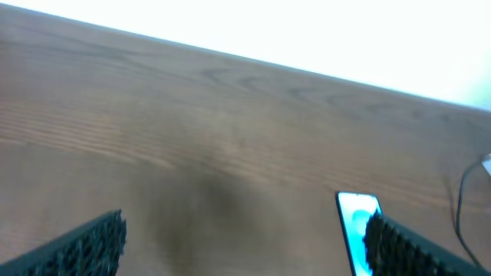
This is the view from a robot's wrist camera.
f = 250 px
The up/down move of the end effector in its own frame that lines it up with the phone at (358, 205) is 20 centimetres down.
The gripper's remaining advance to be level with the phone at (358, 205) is 24 centimetres.
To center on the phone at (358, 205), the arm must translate right.
